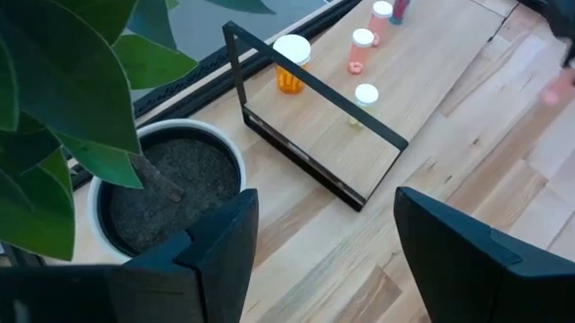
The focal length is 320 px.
What advance is still needed to bring the fingertips level with the bottle at column 364, row 35? I need it in inches. 13.1 in.
right of the claw: the round white cap at column 292, row 45? Nope.
Along the gripper's axis, how far is the white pot at column 177, row 123 ahead of the jaws? I need it in inches. 7.8 in.
Please state the horizontal and vertical adjustment that aligns the gripper's axis with the bottle at column 364, row 35. I need it in inches. Right by 2.9 in, up by 1.9 in.
From the wrist camera view, is the white pot at column 177, row 123 on the gripper's left side? Yep.
How far ahead of the fingertips, along the gripper's axis, is the round white cap at column 292, row 45? I need it in inches. 12.1 in.
